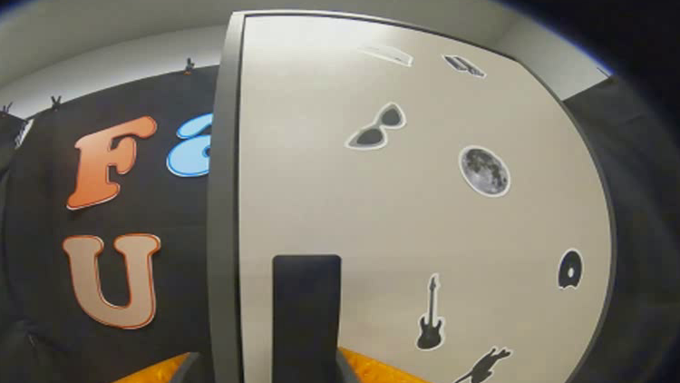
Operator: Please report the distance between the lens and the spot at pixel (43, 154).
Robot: roughly 58.9 cm
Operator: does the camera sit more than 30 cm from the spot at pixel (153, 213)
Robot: yes
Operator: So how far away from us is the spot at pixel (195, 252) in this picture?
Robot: roughly 56.7 cm
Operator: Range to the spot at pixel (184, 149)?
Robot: roughly 65.2 cm
